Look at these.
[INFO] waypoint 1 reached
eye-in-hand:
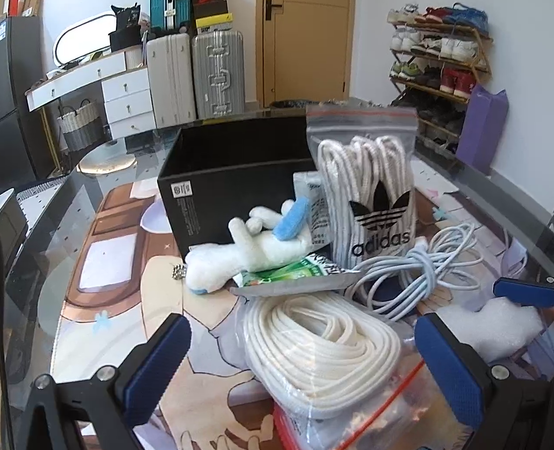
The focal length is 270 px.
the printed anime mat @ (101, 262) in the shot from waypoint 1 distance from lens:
0.203 metres.
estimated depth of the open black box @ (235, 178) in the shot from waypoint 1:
0.165 metres.
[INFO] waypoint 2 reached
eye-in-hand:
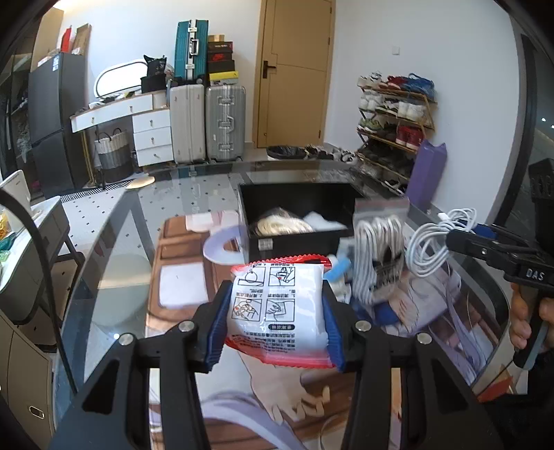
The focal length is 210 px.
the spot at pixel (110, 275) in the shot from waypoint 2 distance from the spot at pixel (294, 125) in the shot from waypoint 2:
2.557 metres.
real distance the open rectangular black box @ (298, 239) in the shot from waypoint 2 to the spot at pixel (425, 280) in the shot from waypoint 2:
0.212 metres.
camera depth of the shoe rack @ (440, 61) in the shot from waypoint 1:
1.139 metres.
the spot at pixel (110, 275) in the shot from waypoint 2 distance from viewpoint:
0.215 metres.
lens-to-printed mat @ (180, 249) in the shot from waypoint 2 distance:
0.268 metres.
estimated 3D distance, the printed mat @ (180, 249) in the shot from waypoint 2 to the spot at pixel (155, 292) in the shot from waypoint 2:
0.077 metres.
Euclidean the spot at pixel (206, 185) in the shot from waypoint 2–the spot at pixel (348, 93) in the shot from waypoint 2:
2.285 metres.
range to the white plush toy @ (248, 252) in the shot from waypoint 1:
0.162 metres.
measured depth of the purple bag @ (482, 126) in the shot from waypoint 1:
0.998 metres.
